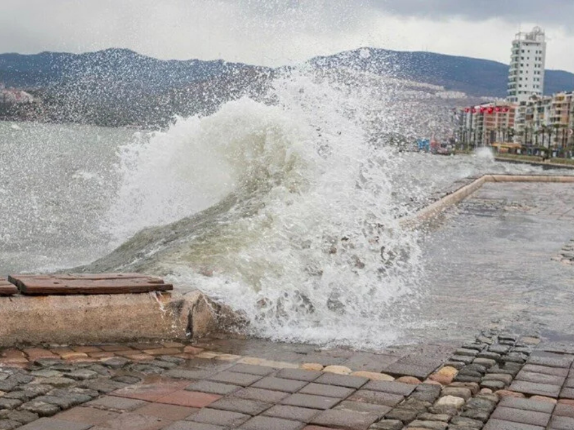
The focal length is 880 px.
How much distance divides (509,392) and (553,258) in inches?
247

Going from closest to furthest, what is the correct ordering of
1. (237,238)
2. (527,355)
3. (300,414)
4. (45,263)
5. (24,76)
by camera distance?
(300,414) < (527,355) < (237,238) < (45,263) < (24,76)

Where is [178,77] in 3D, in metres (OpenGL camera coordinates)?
(-4.02, 5.11, -32.37)

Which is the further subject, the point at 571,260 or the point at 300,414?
the point at 571,260

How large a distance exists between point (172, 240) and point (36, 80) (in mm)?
35194

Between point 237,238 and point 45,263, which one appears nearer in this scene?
point 237,238

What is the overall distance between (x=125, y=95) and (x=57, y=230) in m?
34.8

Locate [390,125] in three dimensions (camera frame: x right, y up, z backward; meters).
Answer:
(1.92, 1.65, -16.24)

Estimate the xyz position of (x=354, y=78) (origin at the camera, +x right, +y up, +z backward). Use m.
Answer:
(1.21, 2.45, -15.74)

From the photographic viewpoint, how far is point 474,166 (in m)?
71.5

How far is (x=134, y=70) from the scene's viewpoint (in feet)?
166

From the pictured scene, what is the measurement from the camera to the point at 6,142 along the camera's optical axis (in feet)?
189

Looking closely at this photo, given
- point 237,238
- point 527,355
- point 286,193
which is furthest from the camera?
point 286,193

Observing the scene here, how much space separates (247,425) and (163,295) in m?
1.89

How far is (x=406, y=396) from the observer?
4.28 m

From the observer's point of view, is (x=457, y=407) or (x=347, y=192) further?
(x=347, y=192)

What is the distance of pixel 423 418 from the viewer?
12.8 ft

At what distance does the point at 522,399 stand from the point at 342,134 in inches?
243

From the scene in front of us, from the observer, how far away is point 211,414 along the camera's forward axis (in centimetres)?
387

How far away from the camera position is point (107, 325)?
5.21 metres

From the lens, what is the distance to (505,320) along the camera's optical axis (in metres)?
6.48

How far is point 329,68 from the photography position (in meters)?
14.9

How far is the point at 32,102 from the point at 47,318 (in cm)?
5406
